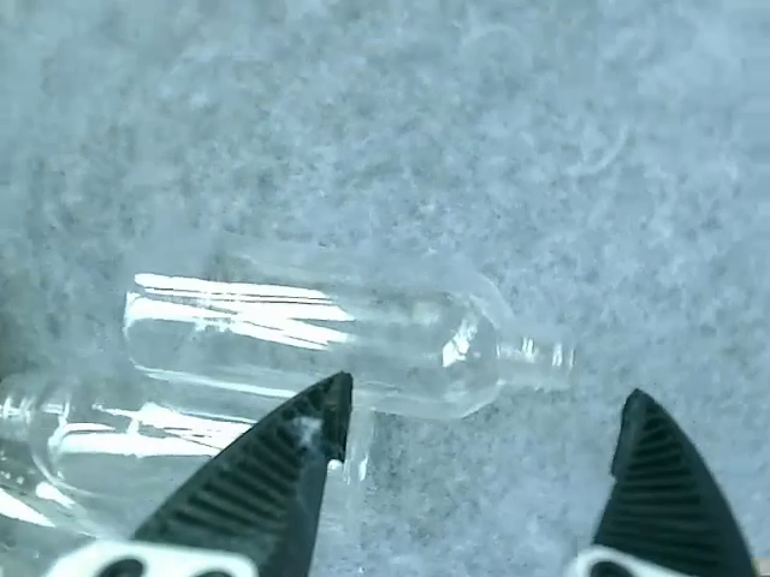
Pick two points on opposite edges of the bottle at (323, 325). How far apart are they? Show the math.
Actual size ≈ 14.1 cm
Opposite edges: (125, 306), (572, 350)
Size in pixels = √((572 − 125)² + (350 − 306)²) = 449 px
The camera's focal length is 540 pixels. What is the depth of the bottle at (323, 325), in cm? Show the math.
Depth = focal length × actual size ÷ size in pixels = 540 × 14.1 ÷ 449 = 17.0 cm
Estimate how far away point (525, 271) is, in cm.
15.8
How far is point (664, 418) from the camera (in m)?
0.105
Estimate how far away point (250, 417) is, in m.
0.182
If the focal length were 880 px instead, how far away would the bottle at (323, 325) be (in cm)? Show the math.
Depth = focal length × actual size ÷ size in pixels = 880 × 14.1 ÷ 449 = 27.6 cm
